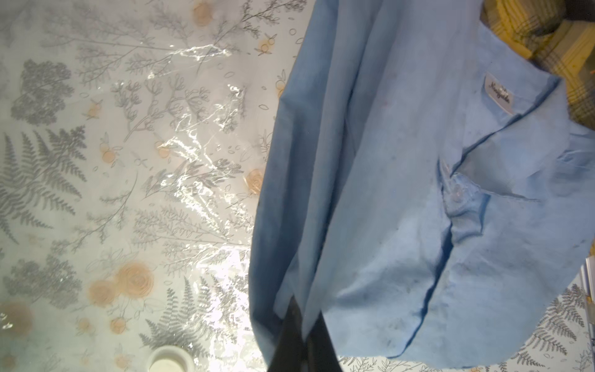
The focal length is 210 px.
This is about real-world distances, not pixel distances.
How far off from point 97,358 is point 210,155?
0.889ft

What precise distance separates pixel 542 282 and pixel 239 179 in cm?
30.9

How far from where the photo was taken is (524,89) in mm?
173

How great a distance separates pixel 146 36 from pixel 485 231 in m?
0.366

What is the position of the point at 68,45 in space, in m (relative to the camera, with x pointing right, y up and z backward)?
(-0.233, 0.134, -0.210)

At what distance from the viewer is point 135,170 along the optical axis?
0.226m

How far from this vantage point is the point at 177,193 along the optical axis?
0.229 m

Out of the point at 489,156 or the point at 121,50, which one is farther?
the point at 121,50

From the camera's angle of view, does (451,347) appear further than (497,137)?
Yes

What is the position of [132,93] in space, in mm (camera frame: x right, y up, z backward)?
(-173, 91, -216)

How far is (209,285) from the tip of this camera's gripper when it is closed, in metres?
0.187

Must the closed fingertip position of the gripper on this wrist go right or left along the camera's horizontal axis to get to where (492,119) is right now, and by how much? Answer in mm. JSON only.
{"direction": "right", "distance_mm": 163}

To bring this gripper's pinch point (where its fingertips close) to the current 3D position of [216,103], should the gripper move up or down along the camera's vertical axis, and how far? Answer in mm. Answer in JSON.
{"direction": "up", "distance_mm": 133}

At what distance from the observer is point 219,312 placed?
244mm

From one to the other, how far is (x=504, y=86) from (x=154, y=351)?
1.444 ft

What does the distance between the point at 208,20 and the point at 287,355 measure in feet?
0.866

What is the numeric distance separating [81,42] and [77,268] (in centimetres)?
22.8

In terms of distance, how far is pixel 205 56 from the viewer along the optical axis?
0.696ft

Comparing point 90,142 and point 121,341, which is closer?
point 90,142

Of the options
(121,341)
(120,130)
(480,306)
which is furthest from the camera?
(121,341)

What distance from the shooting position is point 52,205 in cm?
23.0

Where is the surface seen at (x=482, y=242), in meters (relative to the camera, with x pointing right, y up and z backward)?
(0.162, -0.046, -0.184)

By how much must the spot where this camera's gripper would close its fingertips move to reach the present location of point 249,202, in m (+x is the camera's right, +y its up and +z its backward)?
(-0.055, 0.035, -0.134)

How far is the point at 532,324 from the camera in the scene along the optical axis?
0.689 ft

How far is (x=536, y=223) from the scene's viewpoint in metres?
0.184

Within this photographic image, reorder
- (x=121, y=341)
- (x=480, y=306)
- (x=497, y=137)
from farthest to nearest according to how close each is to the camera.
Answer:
(x=121, y=341)
(x=480, y=306)
(x=497, y=137)

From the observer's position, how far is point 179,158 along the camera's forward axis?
224 millimetres
